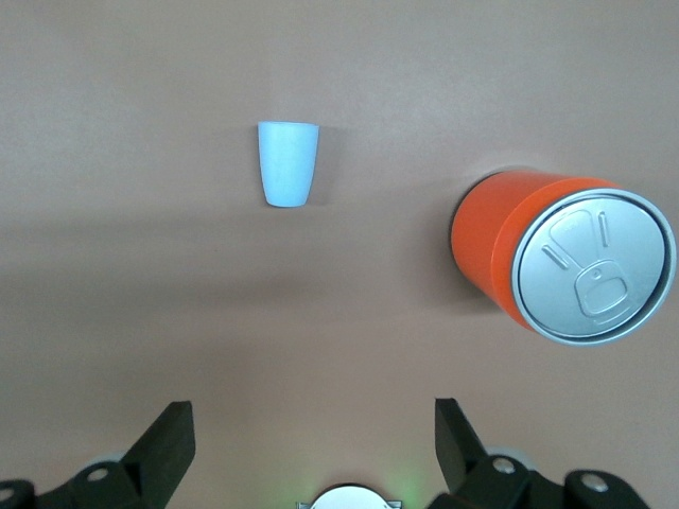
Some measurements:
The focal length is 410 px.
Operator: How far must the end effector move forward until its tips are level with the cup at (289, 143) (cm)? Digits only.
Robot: 37.0
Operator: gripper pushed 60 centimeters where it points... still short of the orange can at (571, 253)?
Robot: no
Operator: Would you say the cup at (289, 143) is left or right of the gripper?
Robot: left
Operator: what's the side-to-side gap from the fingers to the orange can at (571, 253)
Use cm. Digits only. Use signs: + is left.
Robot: -23.9
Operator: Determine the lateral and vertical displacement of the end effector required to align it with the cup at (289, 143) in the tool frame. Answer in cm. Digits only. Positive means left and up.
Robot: [5.2, 15.9]
